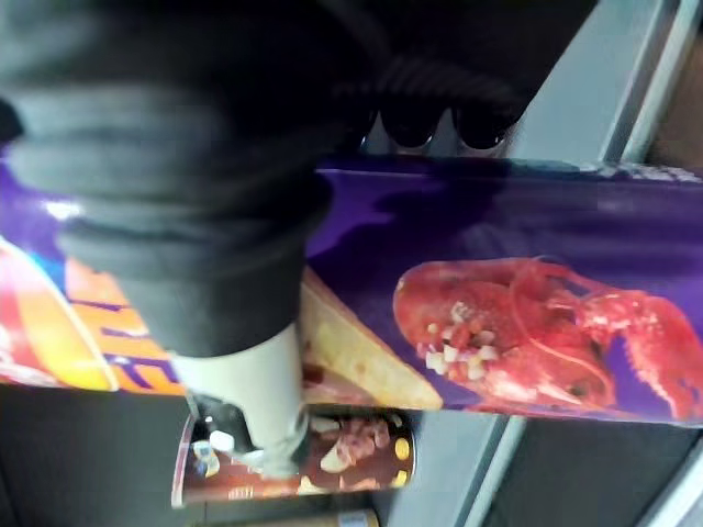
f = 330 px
**Question:** How long would a straight line from the purple can near (516, 331) to the spot at (22, 215) be?
**Answer:** Around 0.117m, point to point.

**Question:** From the camera, how far is the spot at (516, 307)?
**Answer:** I'd estimate 0.080m.

**Question:** Say whether the purple can near (516, 331) is located less than 0.04m from the camera that shot this. Return a boolean.
**Answer:** false

**Question:** What's the camera's distance to the spot at (419, 85)?
**Answer:** Roughly 0.071m.

